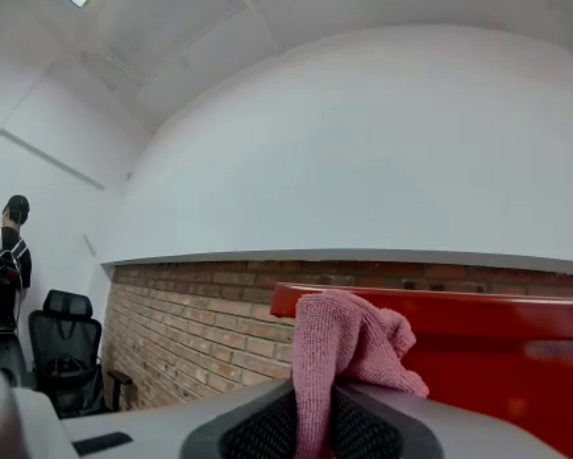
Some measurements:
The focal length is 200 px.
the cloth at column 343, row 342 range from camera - 8cm.
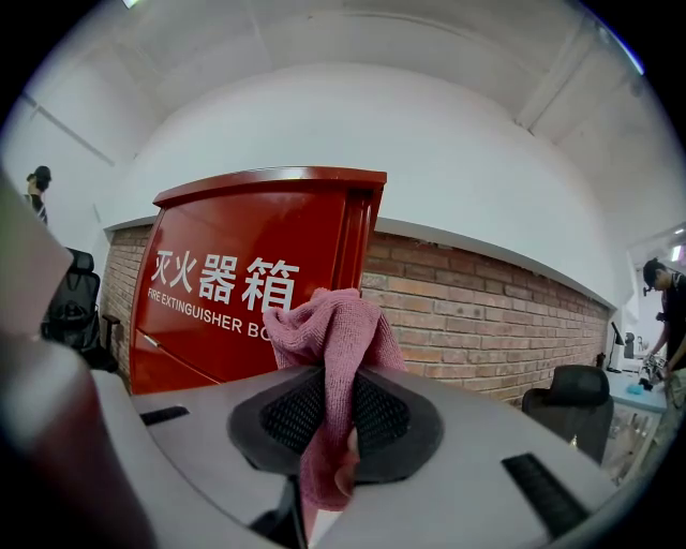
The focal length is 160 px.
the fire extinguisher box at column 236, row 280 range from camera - 13cm.
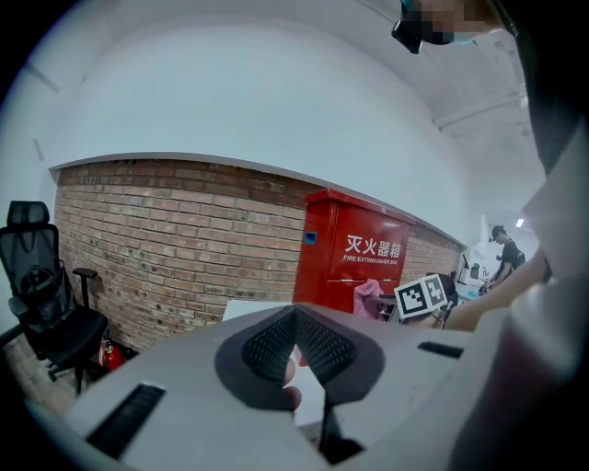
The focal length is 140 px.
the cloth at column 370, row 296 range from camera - 34cm.
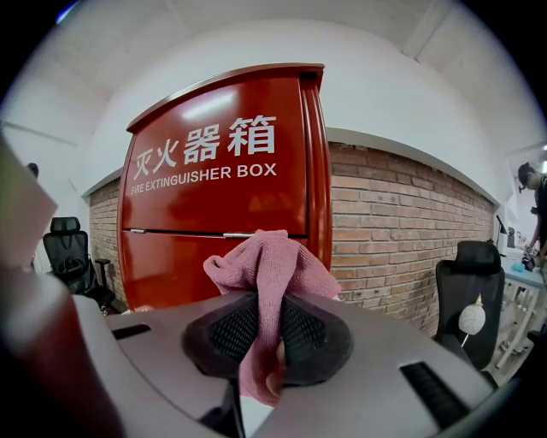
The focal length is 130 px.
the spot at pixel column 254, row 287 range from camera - 10cm.
